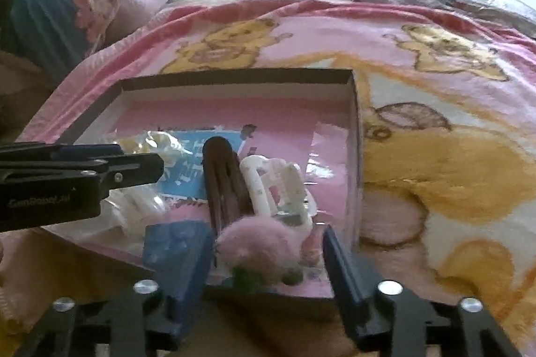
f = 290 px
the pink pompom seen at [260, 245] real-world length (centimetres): 4
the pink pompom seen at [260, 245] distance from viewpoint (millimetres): 128
